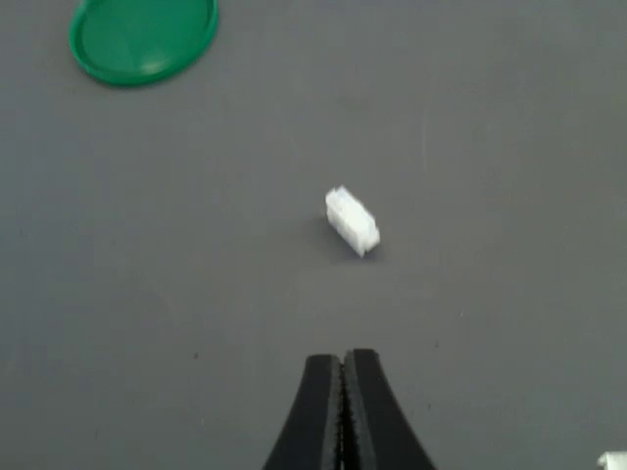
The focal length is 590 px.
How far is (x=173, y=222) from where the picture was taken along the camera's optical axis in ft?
0.972

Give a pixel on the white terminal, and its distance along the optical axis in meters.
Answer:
(351, 221), 0.261 meters

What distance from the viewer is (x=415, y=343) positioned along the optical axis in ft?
0.837

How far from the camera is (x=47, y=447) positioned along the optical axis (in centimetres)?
26.2

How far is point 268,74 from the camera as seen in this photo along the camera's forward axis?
324 mm

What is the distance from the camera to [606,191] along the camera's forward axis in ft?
0.881

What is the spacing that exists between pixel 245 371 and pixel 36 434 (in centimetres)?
9.6

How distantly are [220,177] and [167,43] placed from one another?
9.5 cm

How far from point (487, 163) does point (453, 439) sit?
0.127 metres

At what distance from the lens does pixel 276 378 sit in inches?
10.18

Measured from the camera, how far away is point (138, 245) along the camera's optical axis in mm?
294

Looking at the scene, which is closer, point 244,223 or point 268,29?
point 244,223

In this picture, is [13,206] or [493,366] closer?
[493,366]

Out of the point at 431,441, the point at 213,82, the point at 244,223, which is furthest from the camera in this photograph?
the point at 213,82

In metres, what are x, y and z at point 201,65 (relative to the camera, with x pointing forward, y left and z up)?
(0.334, 0.063, 0.095)

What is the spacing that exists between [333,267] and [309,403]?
0.136 meters

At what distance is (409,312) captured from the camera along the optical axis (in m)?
0.261

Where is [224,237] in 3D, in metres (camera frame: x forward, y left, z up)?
(0.289, 0.043, -0.001)
